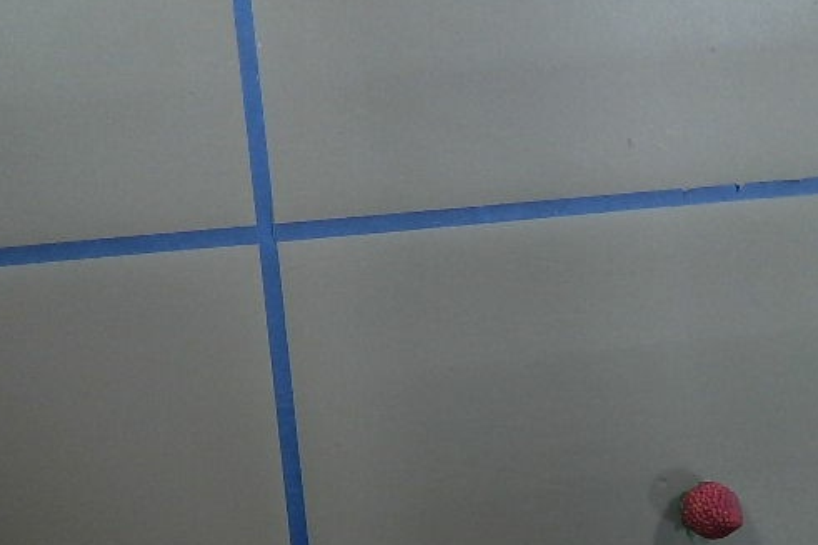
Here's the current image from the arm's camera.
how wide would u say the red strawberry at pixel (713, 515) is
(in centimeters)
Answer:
My estimate is 3.0 centimeters.
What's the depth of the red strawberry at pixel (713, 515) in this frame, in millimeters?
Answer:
Approximately 412 millimeters.
